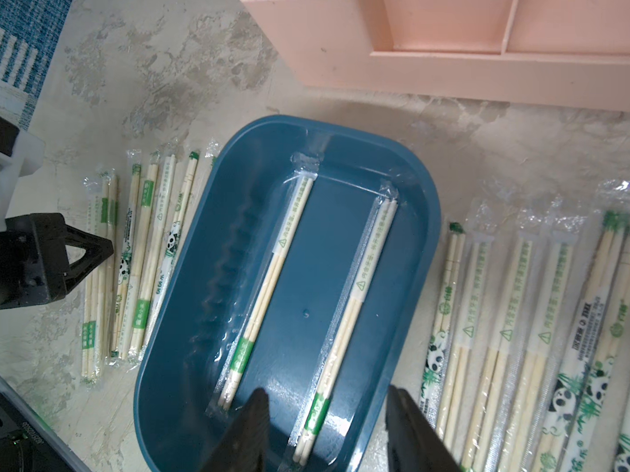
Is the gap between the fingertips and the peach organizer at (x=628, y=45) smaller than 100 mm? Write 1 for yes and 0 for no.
0

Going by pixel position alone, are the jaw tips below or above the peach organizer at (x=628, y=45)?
below

